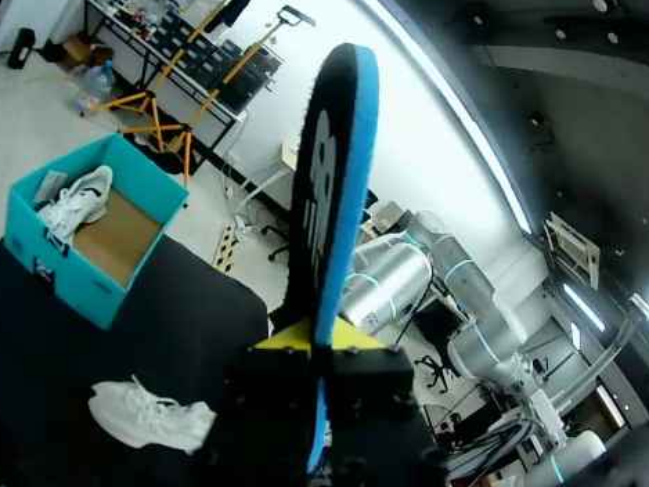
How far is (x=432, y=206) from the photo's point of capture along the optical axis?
13.163 feet

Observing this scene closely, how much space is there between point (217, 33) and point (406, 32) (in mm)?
1850

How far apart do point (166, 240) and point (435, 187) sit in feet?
12.436

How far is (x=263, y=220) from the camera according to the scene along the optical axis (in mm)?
3278

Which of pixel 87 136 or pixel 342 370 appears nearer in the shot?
pixel 342 370

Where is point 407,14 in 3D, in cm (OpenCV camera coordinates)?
(93.2, -244.8, 234.3)

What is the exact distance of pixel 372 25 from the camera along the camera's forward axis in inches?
102.88

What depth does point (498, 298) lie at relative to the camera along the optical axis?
23.41 inches

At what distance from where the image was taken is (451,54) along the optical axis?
2.624 m

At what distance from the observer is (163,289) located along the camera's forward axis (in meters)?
0.631

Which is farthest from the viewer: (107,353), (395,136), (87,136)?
(395,136)

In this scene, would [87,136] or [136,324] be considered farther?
[87,136]

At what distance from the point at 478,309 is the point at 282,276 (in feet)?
7.540

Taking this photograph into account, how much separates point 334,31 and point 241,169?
77.21 inches

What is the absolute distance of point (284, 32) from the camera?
2.505 m

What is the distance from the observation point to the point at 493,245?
4.637 metres

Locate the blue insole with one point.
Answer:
[334, 166]

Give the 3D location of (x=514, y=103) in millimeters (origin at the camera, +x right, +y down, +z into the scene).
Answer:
(2588, -1812, 2979)
